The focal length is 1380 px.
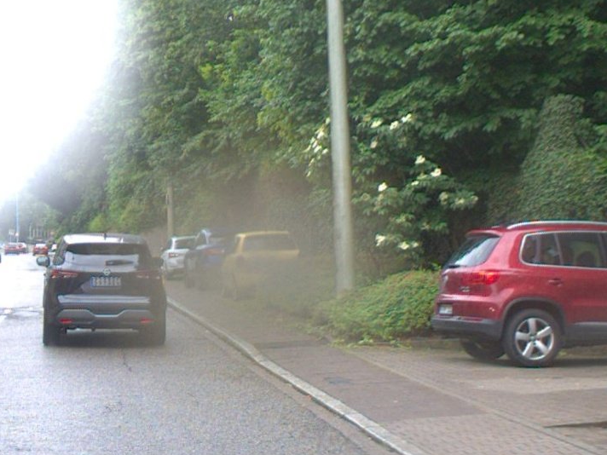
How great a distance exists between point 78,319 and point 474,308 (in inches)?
229

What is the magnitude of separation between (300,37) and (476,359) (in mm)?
6419

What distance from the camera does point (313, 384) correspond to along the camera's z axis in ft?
49.3

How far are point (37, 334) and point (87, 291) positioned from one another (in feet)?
12.2

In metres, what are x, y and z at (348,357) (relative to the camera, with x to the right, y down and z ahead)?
(0.58, 1.61, 17.96)

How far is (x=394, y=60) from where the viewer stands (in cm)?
2143

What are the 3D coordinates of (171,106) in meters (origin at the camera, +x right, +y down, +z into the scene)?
(-4.98, -4.35, 51.96)

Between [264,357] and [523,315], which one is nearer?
[523,315]

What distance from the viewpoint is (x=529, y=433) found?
11.0 meters

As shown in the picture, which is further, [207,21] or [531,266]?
[207,21]

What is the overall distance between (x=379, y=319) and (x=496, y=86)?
3.96m

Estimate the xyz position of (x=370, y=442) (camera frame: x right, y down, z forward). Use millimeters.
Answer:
(535, 1652, 11147)

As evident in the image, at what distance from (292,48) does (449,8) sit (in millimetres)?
2589

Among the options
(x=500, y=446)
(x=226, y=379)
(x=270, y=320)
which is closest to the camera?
(x=500, y=446)

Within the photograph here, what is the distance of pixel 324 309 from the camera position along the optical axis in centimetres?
2079

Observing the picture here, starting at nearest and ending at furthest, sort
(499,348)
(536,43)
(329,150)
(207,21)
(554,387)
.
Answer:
(554,387) < (499,348) < (536,43) < (329,150) < (207,21)

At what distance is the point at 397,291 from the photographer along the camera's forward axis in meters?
20.0

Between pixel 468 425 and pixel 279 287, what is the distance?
1466cm

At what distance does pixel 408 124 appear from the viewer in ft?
68.3

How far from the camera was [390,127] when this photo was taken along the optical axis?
22488mm

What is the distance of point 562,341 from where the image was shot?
1658 centimetres

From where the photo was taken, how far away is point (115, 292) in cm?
1934

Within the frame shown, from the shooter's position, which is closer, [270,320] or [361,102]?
[361,102]
